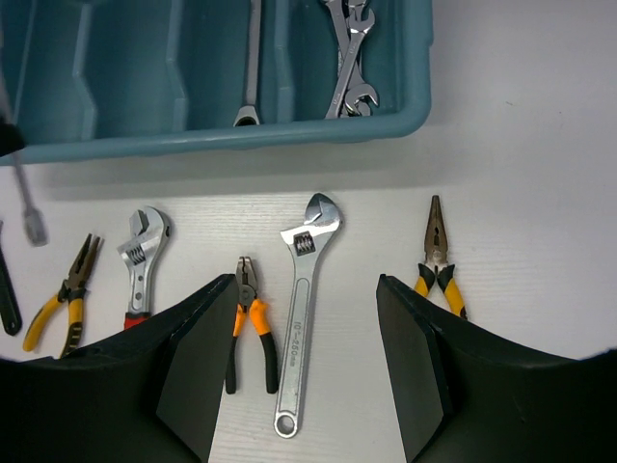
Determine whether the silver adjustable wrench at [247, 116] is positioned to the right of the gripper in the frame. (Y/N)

N.

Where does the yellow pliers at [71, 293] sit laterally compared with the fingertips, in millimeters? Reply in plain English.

The off-center distance of the yellow pliers at [71, 293] from the gripper centerline is 280 mm to the left.

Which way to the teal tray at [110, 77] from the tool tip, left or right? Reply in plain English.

With the gripper as reference, the teal tray at [110, 77] sits to the left.

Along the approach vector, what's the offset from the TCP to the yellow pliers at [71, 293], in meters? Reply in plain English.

Counting only the direction the gripper points, the yellow pliers at [71, 293] is ahead of the jaw tips by 0.154 m.

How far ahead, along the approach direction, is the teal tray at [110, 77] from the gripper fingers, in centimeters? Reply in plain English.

For the fingertips to be even with the teal tray at [110, 77], the arm must advance 35.9 cm.

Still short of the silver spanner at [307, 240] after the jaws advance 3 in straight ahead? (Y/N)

Y.

